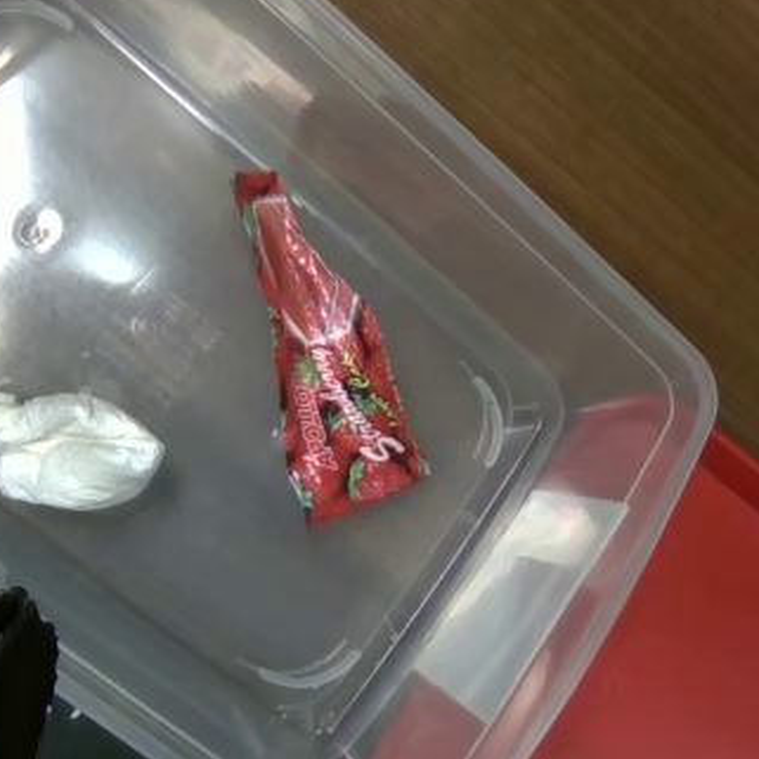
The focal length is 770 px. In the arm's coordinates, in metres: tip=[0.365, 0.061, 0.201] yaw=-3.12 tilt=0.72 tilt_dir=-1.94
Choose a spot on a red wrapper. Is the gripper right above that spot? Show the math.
Red wrapper: at (348, 436)
Spot straight below the gripper: (243, 552)
Gap right in the image ≈ 0.037 m
Gap up in the image ≈ 0.043 m
Image right, in the arm's axes = (cos(yaw), sin(yaw)) = (cos(-3.12), sin(-3.12)) = (-1.000, -0.022)
Image up, in the arm's axes = (-sin(yaw), cos(yaw)) = (0.022, -1.000)
Move = gap right * image right + gap up * image up = 0.037 * (-1.000, -0.022) + 0.043 * (0.022, -1.000) = (-0.036, -0.044) m
Target = tip + move = (0.365, 0.061) + (-0.036, -0.044) = (0.329, 0.017) m
Length of the move = sqrt((-0.036)^2 + (-0.044)^2) = 0.057 m
Lined up (within 0.02 m)? 0.057 >= 0.02, so no
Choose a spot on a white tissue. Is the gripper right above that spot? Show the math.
White tissue: at (74, 450)
Spot straight below the gripper: (243, 552)
Gap right in the image ≈ -0.058 m
Gap up in the image ≈ 0.033 m
Image right, in the arm's axes = (cos(yaw), sin(yaw)) = (cos(-3.12), sin(-3.12)) = (-1.000, -0.022)
Image up, in the arm's axes = (-sin(yaw), cos(yaw)) = (0.022, -1.000)
Move = gap right * image right + gap up * image up = -0.058 * (-1.000, -0.022) + 0.033 * (0.022, -1.000) = (0.059, -0.032) m
Target = tip + move = (0.365, 0.061) + (0.059, -0.032) = (0.424, 0.029) m
Length of the move = sqrt(0.059^2 + (-0.032)^2) = 0.067 m
Lined up (within 0.02 m)? 0.067 >= 0.02, so no
